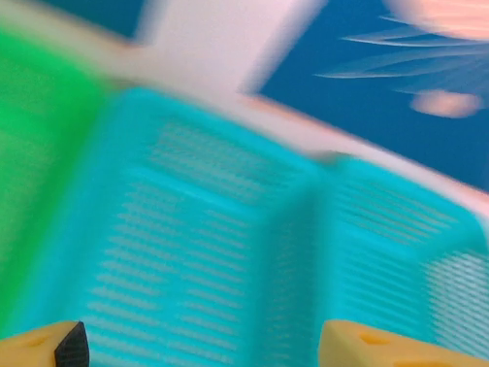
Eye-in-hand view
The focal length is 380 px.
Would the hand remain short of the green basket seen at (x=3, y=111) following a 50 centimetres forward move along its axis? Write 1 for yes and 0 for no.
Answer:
0
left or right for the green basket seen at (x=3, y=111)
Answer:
left
